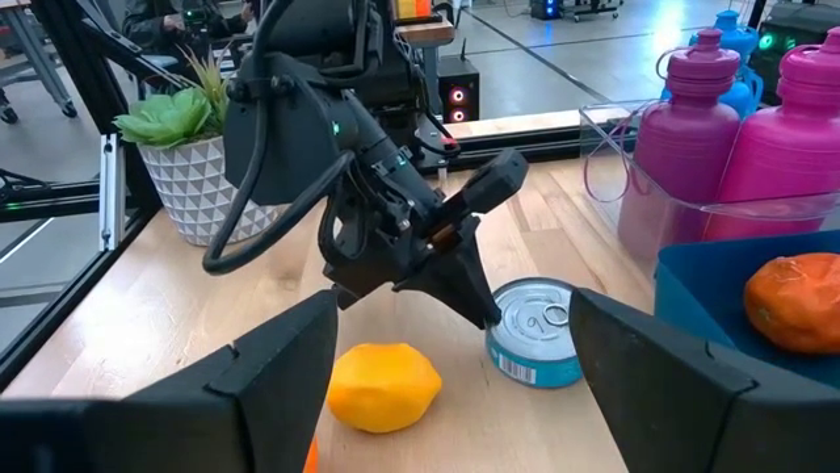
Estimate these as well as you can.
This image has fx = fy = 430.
If this picture were projected onto a screen, which side would the blue bin @ <704, 270> be on for the audience in front: right or left?

right

Gust hitting the blue bin @ <704, 270> on its centre-facing side: would it move right or left in the photo?

right

